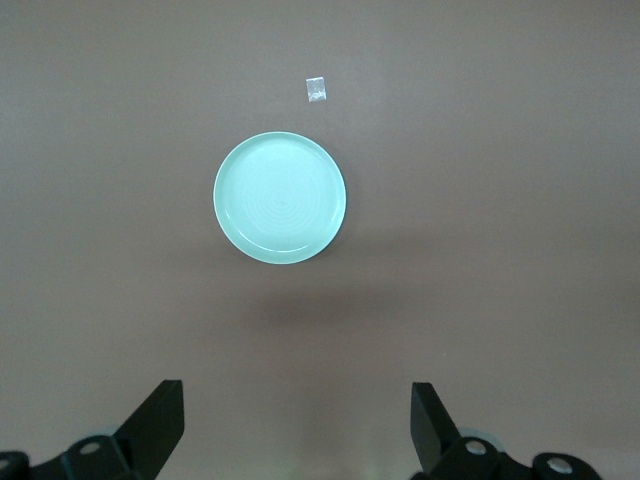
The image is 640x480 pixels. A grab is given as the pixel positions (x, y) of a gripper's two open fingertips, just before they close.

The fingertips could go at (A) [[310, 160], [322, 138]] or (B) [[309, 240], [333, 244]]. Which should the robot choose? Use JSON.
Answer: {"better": "A", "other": "off_balance"}

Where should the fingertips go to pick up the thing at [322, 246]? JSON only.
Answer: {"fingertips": [[313, 233], [329, 251]]}

